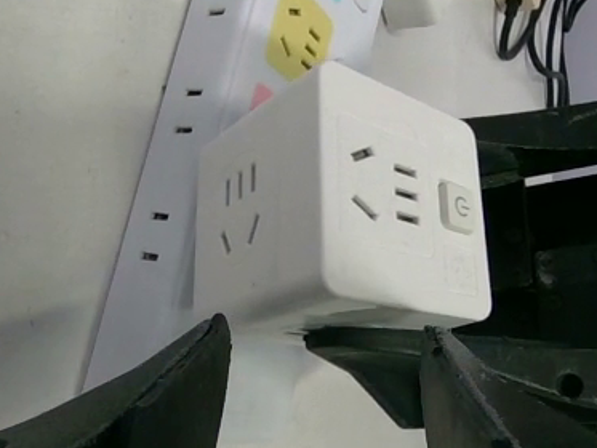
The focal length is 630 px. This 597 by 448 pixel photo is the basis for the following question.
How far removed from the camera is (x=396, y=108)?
16.3cm

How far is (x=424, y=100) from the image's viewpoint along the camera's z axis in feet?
1.30

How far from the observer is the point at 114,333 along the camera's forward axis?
19.0 centimetres

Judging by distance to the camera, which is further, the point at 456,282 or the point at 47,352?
the point at 47,352

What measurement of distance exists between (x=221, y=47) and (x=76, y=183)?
0.204 feet

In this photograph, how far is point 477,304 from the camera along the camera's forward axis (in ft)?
0.53

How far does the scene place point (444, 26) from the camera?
1.352 ft

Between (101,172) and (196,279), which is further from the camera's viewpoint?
(101,172)

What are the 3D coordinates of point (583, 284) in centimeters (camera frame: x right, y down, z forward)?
(9.8, 2.0, 20.7)

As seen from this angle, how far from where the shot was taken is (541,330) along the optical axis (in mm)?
209

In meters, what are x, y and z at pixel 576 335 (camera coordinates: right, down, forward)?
(0.094, 0.038, 0.203)

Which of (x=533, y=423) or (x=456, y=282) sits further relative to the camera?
(x=456, y=282)

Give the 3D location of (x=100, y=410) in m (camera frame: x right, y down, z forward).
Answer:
(-0.029, 0.027, 0.092)

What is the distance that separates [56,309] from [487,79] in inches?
15.89

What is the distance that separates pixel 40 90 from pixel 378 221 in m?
0.10

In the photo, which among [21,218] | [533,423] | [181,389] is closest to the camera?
[533,423]

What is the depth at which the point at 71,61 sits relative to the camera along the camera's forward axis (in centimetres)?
18.8

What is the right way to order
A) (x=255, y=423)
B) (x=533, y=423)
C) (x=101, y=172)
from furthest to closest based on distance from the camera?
(x=255, y=423)
(x=101, y=172)
(x=533, y=423)

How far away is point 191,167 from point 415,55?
8.96 inches

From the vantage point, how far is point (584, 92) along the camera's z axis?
29.46 inches

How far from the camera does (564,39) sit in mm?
707

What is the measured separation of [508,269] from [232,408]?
0.11 metres

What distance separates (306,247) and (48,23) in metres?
0.10
